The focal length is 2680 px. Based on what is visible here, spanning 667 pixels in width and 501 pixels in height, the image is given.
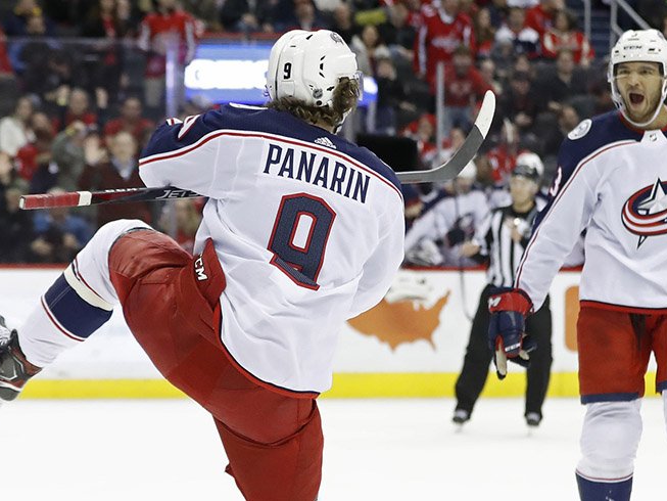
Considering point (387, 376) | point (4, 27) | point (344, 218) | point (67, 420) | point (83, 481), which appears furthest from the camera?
point (4, 27)

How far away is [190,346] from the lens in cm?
584

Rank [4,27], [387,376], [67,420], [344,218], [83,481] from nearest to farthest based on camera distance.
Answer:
[344,218] < [83,481] < [67,420] < [387,376] < [4,27]

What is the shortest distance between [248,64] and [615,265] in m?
10.6

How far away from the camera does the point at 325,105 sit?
19.4ft

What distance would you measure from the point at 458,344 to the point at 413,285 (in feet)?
1.53

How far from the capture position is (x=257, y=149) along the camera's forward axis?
565 cm

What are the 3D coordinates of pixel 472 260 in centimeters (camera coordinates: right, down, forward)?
(79, 6, 1523)

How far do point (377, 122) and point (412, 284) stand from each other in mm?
1951

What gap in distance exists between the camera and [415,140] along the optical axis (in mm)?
17681

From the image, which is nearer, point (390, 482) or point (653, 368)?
point (390, 482)

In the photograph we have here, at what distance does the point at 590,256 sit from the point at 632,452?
624 millimetres

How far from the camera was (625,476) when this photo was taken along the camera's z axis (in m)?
7.29

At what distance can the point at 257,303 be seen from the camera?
5.71 meters

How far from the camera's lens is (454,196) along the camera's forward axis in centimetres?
1766

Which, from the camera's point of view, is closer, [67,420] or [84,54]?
[67,420]

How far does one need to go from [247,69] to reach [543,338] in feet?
14.0

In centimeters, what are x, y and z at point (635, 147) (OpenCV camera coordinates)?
(83, -28, 734)

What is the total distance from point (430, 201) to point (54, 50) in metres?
2.65

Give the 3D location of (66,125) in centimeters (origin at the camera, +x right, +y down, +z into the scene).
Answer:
(-170, -80, 1709)

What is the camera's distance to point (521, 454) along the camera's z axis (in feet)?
40.8

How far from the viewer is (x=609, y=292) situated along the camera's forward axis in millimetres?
7406

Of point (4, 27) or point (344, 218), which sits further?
point (4, 27)
